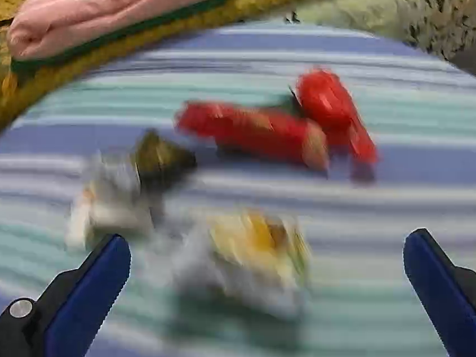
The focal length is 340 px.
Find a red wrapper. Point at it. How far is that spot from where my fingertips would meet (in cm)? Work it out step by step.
Where the fingertips would meet: at (267, 231), depth: about 13.1 cm
Red wrapper: at (263, 133), depth: about 26.9 cm
Forward = object depth - fingertip depth = 26.9 - 13.1 = 13.8 cm
Right of the fingertips: about -0.3 cm
Down from the fingertips: about -4.2 cm
Straight-line distance = sqrt(forward^2 + right^2 + down^2) = sqrt(13.8^2 + (-0.3)^2 + (-4.2)^2) = 14.4 cm
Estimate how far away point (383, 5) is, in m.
0.623
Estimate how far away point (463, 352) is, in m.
0.063
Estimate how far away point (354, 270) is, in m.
0.215
